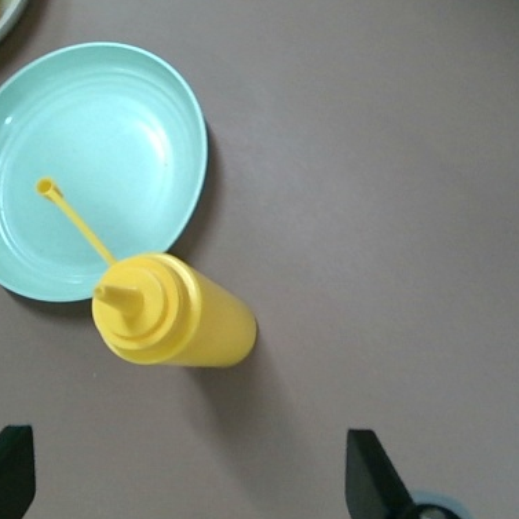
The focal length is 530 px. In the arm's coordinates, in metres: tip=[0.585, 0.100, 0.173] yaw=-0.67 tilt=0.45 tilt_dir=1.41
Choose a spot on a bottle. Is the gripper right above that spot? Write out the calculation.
Bottle: pixel (161, 313)
Where the gripper would land: (278, 418)
Offset right in the image ≈ -0.023 m
Offset up in the image ≈ 0.045 m
Image right, in the arm's axes = (cos(yaw), sin(yaw)) = (cos(-0.67), sin(-0.67)) = (0.784, -0.621)
Image up, in the arm's axes = (-sin(yaw), cos(yaw)) = (0.621, 0.784)
Move = offset right × image right + offset up × image up = -0.023 × (0.784, -0.621) + 0.045 × (0.621, 0.784) = (0.010, 0.050) m
Target = tip + move = (0.585, 0.100) + (0.010, 0.050) = (0.595, 0.150) m
Distance to move = √(0.010² + 0.050²) = 0.051 m
Lined up (within 0.02 m)? 0.051 ≥ 0.02, so no
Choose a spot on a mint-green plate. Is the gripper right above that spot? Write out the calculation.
Mint-green plate: pixel (99, 117)
Where the gripper would land: (278, 418)
Offset right in the image ≈ -0.129 m
Offset up in the image ≈ 0.222 m
Image right, in the arm's axes = (cos(yaw), sin(yaw)) = (cos(-0.67), sin(-0.67)) = (0.784, -0.621)
Image up, in the arm's axes = (-sin(yaw), cos(yaw)) = (0.621, 0.784)
Move = offset right × image right + offset up × image up = -0.129 × (0.784, -0.621) + 0.222 × (0.621, 0.784) = (0.037, 0.254) m
Target = tip + move = (0.585, 0.100) + (0.037, 0.254) = (0.622, 0.354) m
Distance to move = √(0.037² + 0.254²) = 0.257 m
Lined up (within 0.02 m)? 0.257 ≥ 0.02, so no
